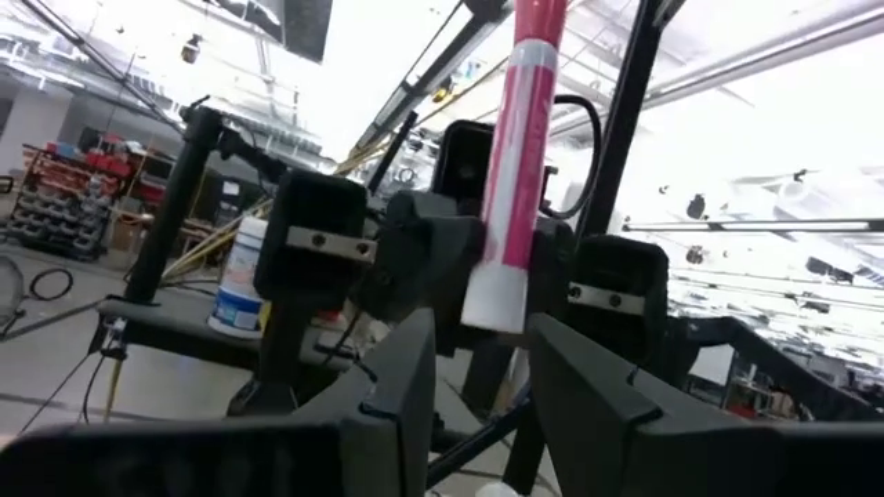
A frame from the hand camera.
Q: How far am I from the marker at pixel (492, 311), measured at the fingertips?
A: 0.8 inches.
